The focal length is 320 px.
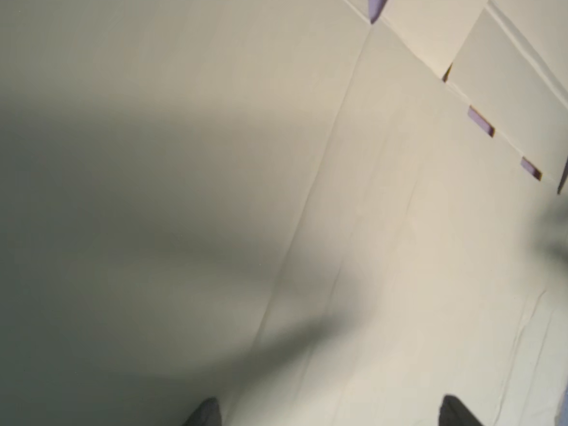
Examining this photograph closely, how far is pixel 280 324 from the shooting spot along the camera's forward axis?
0.352ft

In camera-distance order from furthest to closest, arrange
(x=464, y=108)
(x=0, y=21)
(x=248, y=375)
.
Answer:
(x=464, y=108) > (x=248, y=375) > (x=0, y=21)

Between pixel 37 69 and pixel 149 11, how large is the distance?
0.028 meters

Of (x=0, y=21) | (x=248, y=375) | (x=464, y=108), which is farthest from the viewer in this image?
(x=464, y=108)

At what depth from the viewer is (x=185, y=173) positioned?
93 millimetres

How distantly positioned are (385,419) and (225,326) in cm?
8.2

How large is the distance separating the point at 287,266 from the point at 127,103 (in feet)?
0.199

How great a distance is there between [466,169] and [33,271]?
5.97 inches

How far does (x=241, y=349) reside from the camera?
4.05 inches

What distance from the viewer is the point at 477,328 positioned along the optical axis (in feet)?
0.481

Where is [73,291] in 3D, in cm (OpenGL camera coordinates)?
(-5.0, -1.8, -8.6)

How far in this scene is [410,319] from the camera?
129 millimetres

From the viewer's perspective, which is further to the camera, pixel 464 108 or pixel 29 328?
pixel 464 108

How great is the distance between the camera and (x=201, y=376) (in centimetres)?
9.9

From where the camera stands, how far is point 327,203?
0.363 ft

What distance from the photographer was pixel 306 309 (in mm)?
111

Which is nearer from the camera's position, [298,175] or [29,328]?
[29,328]

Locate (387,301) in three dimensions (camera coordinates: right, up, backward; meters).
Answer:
(0.042, -0.033, -0.124)

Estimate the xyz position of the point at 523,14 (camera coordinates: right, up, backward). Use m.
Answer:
(0.116, 0.089, -0.145)

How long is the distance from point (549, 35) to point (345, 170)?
14.3 cm

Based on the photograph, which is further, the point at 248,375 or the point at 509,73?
the point at 509,73

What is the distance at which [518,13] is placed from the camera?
0.470ft

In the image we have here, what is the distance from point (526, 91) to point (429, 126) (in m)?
0.071
